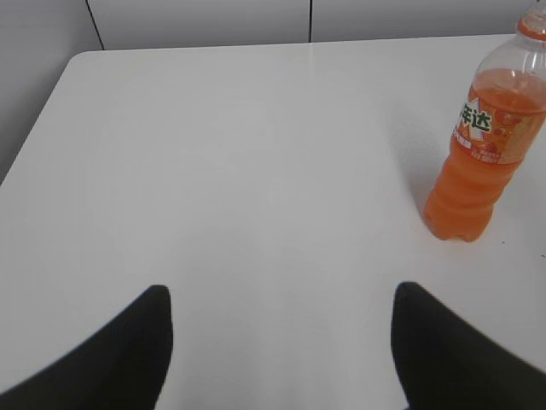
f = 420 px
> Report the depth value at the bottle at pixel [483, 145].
roughly 338 mm
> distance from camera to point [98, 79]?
roughly 646 mm
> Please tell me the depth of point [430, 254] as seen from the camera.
roughly 408 mm
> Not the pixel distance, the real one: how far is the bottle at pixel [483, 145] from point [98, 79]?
roughly 550 mm
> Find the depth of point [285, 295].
roughly 385 mm
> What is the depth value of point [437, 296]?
roughly 379 mm
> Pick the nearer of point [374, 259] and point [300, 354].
point [300, 354]
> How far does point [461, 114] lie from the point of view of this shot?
roughly 352 mm
